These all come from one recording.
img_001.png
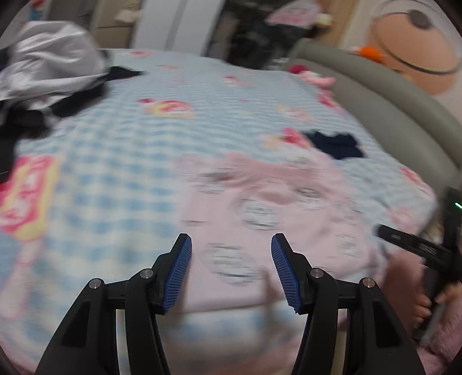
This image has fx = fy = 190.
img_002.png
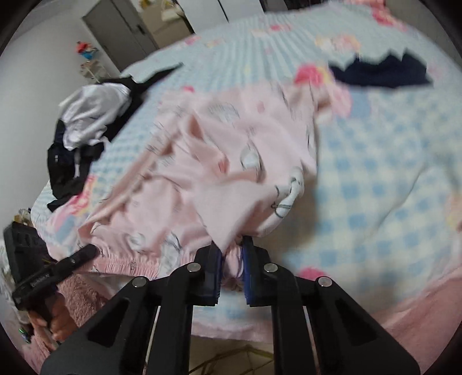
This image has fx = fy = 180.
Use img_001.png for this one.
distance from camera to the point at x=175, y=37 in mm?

It's about 1371 millimetres away.

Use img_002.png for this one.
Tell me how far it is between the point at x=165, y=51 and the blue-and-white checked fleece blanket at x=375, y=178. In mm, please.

Roughly 1395 millimetres.

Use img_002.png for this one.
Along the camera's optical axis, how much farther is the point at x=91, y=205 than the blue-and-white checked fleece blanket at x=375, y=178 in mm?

159 millimetres more distance.

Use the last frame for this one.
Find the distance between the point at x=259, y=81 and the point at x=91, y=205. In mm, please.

That's roughly 422 millimetres.

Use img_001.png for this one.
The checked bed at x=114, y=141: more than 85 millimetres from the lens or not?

yes

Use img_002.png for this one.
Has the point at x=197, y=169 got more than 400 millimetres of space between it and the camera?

no

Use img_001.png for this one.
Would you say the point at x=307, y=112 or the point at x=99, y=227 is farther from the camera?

That's the point at x=307, y=112.

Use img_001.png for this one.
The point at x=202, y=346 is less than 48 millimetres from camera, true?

no

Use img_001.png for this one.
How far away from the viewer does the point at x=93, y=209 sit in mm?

131 millimetres from the camera.

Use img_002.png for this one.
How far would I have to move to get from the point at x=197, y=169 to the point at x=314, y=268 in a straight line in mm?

~155 millimetres

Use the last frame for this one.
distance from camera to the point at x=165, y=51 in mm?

Maybe 927 millimetres.

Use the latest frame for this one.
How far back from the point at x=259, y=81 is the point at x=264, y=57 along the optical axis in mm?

Depth difference is 69 millimetres.

